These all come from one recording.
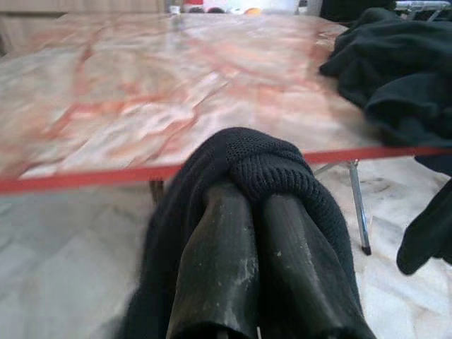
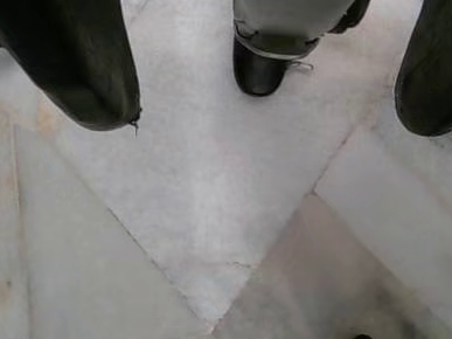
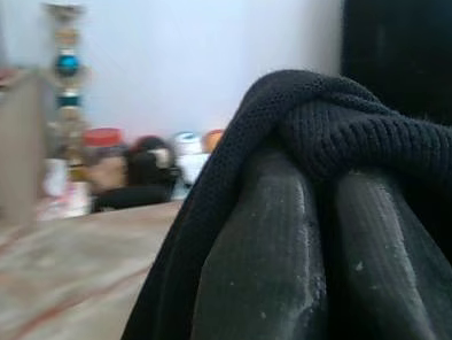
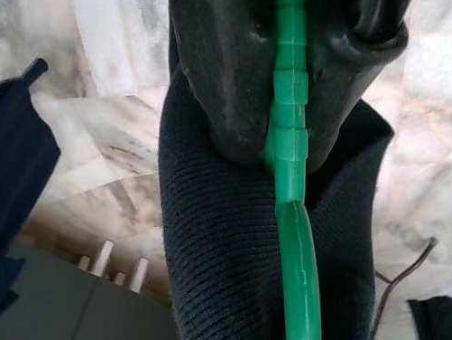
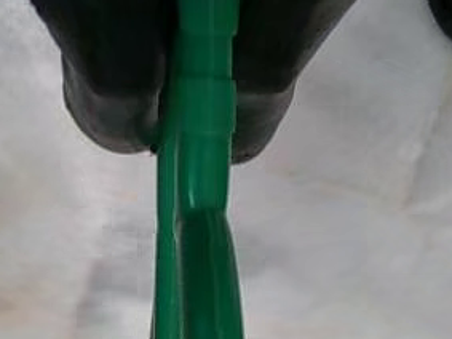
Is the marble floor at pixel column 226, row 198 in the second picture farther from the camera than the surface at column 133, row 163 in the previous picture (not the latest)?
No
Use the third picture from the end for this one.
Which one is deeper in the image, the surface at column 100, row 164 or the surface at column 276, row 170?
The surface at column 100, row 164
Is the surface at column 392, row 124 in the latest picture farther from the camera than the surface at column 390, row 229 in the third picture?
Yes
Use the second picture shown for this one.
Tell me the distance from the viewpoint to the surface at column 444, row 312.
About 61.1 cm
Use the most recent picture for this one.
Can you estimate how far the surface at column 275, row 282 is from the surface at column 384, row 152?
About 16.3 cm
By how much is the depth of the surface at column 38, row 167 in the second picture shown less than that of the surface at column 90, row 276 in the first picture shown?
31.5 cm
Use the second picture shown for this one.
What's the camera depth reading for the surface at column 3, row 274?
About 62.3 cm
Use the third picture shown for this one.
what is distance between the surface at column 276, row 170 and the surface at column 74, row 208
About 95.4 cm
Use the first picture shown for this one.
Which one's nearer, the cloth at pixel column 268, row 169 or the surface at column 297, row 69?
The cloth at pixel column 268, row 169
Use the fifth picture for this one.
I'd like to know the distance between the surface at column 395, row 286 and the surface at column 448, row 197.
About 10.1 cm
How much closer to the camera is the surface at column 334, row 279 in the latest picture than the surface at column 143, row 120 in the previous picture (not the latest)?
41.3 cm
